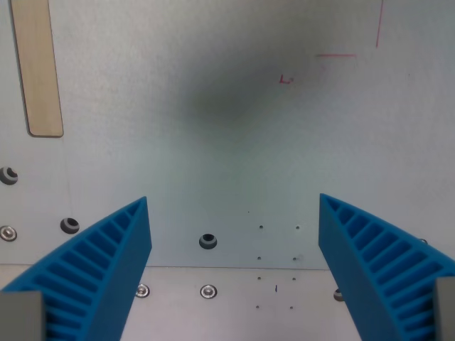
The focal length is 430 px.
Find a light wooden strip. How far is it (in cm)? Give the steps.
Position in the image: (38, 67)
Endpoints: (19, 70), (54, 66)
Apparent size = sqrt((54 - 19)^2 + (70 - 66)^2) = 35 px
Real size: about 3.0 cm
Depth = focal length * real size / apparent size = 430 * 3.0 / 35 = 36.9 cm
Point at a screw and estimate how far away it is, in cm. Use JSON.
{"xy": [207, 292], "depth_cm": 43.8}
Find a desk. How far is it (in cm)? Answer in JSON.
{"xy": [212, 156], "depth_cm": 39.4}
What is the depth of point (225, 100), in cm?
37.4
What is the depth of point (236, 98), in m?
0.374
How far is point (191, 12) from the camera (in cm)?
34.6
